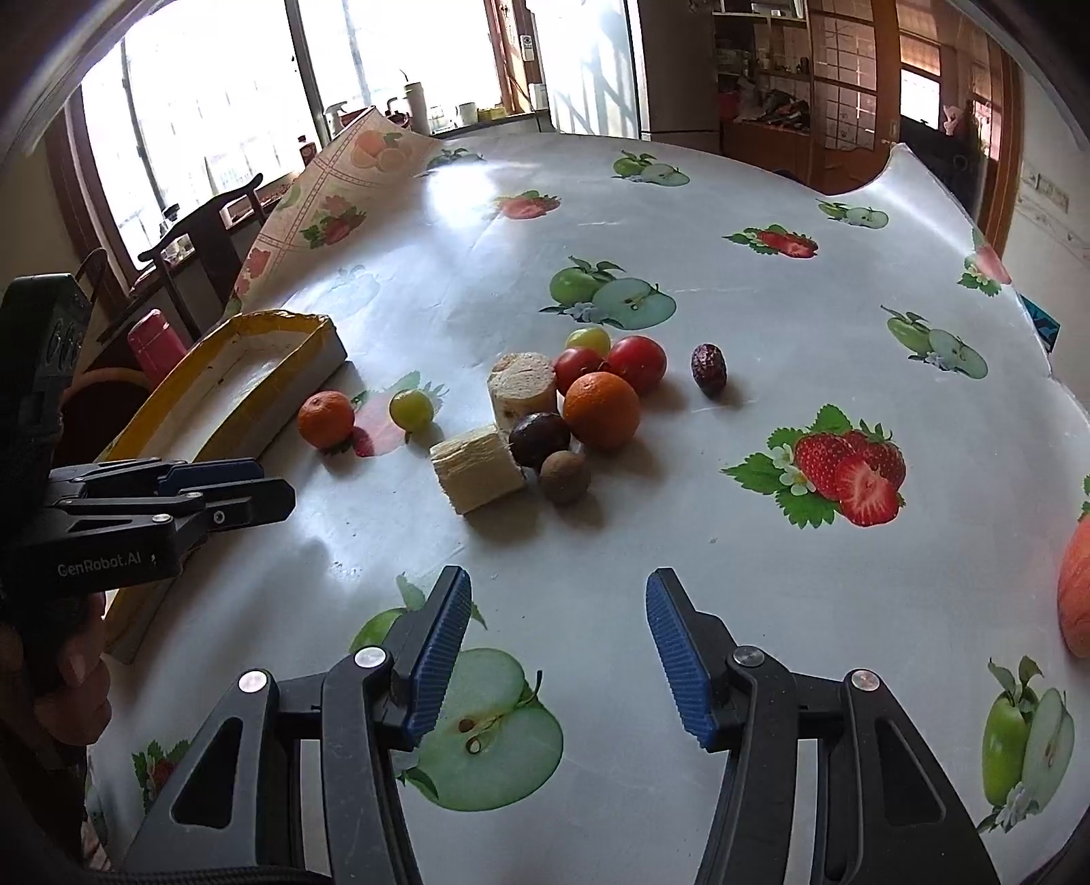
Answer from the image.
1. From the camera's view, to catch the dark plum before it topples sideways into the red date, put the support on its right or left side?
Right.
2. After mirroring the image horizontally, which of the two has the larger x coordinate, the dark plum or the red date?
The dark plum.
